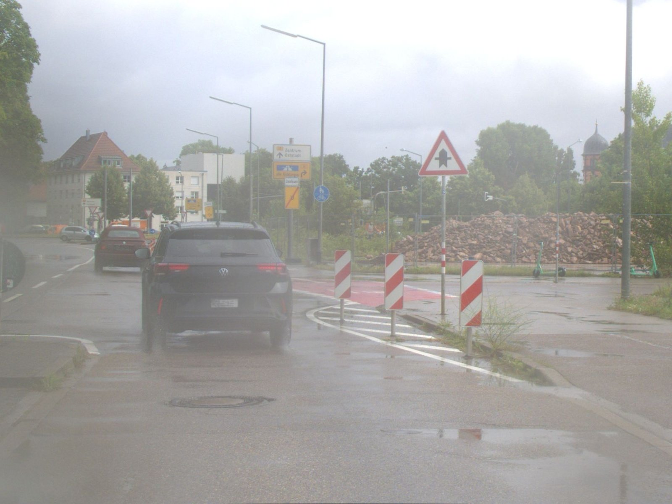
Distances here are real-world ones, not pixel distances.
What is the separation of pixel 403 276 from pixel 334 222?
3.40 metres

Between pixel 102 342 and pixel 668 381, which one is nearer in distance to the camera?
pixel 668 381

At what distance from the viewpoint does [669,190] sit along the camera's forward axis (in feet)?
156

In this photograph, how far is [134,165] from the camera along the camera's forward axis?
16.6 metres

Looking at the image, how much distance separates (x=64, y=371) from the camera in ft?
44.1

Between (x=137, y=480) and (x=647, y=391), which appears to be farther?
(x=647, y=391)

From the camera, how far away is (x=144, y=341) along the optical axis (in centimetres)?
1662

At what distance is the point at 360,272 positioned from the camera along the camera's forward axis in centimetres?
2257

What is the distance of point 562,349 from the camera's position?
53.1 ft

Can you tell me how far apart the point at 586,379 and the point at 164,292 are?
527 centimetres

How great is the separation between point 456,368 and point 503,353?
561 mm

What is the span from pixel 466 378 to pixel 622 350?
1.77m

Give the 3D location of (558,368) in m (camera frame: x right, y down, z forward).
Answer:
(2.22, 1.15, 14.33)

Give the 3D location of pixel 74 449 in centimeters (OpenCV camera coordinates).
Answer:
(-176, 132, 969)

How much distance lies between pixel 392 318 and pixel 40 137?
48.5 meters

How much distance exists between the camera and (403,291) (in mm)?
19408

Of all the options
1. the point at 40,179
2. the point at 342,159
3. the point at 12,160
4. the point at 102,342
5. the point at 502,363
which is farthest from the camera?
the point at 40,179

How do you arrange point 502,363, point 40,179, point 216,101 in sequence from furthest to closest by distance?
point 40,179 → point 216,101 → point 502,363

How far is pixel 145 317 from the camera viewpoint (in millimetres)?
16526

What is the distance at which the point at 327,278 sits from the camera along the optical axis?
764 inches

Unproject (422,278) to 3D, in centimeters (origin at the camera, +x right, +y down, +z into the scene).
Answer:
(117, 35, 1940)

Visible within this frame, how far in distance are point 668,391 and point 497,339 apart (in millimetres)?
6475
